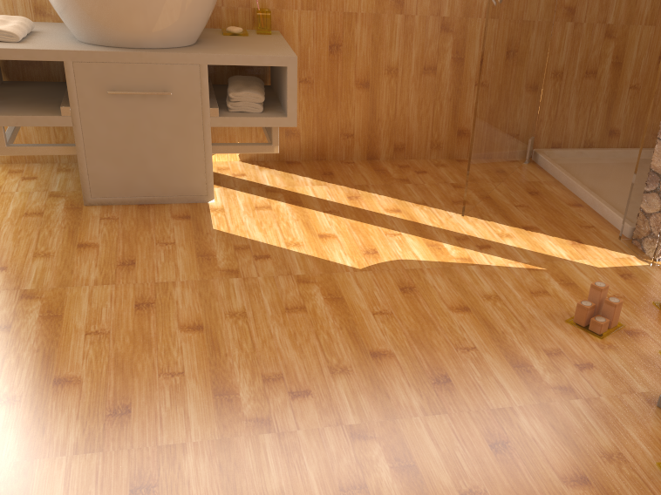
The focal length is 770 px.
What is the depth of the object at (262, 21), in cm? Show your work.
Edge pixels: (263, 8), (264, 34)
Actual size ≈ 10.7 cm
Apparent size = √((264 - 263)² + (34 - 8)²) = 26 px
Distance = focal length × actual size / apparent size = 770 × 10.7 / 26 = 316.9 cm
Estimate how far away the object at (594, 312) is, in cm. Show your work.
Edge pixels: (608, 285), (579, 326)
Actual size ≈ 15.7 cm
Apparent size = √((608 - 579)² + (326 - 285)²) = 50 px
Distance = focal length × actual size / apparent size = 770 × 15.7 / 50 = 241.8 cm
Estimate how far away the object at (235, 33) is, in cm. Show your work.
Edge pixels: (221, 31), (248, 32)
Actual size ≈ 10.8 cm
Apparent size = √((248 - 221)² + (32 - 31)²) = 27 px
Distance = focal length × actual size / apparent size = 770 × 10.8 / 27 = 308.0 cm
